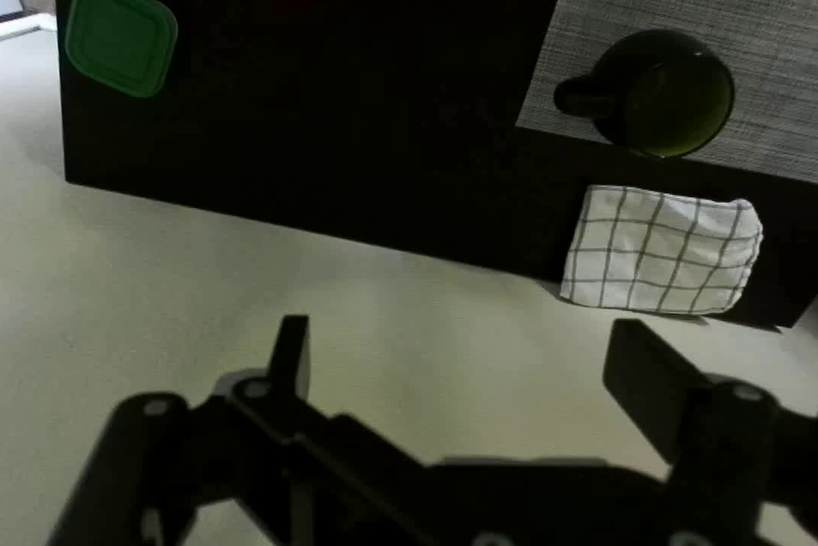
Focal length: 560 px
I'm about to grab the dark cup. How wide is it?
12.2 centimetres
